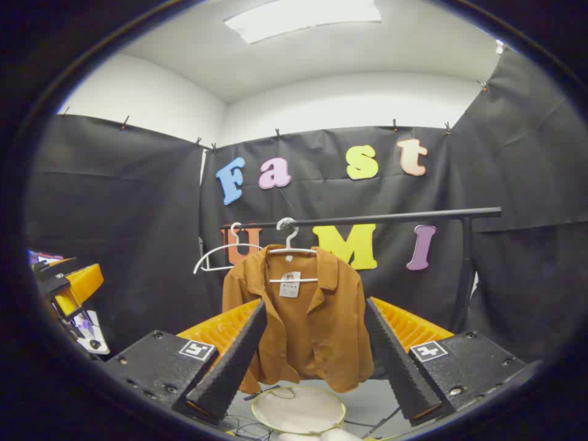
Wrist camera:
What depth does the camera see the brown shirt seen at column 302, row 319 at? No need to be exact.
About 53 cm
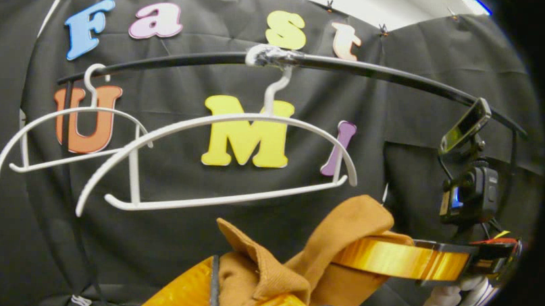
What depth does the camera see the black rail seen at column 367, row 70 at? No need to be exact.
About 20 cm
